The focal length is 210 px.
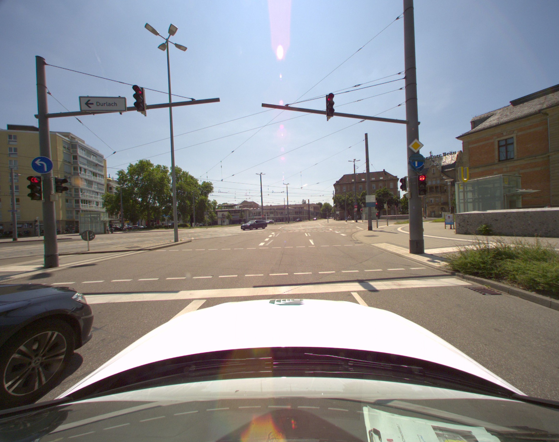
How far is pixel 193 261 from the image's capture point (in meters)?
7.94

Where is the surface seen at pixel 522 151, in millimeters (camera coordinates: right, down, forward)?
(25571, -7166, 22357)

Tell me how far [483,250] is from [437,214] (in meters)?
89.4

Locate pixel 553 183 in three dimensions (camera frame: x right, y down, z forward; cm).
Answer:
(2597, -342, 2013)

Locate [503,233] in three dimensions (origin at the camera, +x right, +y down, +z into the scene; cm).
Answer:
(1216, 73, 1156)

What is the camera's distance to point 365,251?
31.7ft

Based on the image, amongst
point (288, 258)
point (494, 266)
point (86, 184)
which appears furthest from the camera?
point (86, 184)

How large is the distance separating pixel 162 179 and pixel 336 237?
56654 mm

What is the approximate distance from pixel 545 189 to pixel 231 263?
31732mm

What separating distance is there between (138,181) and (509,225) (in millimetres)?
74304

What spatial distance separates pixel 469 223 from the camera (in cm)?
1302

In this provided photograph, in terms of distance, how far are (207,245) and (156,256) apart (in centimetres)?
393

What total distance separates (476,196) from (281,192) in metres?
22.3

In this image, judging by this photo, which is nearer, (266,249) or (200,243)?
(266,249)

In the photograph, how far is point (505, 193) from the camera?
17146 mm

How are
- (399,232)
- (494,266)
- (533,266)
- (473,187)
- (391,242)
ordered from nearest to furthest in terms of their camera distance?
(533,266) → (494,266) → (391,242) → (399,232) → (473,187)

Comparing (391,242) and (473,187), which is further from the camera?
(473,187)

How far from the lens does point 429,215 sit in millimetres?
79719

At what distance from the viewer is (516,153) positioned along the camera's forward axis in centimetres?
2271

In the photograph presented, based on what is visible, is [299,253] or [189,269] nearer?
[189,269]

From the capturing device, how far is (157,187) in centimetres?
6097

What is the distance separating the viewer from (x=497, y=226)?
1179cm

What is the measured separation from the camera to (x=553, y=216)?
9.88m
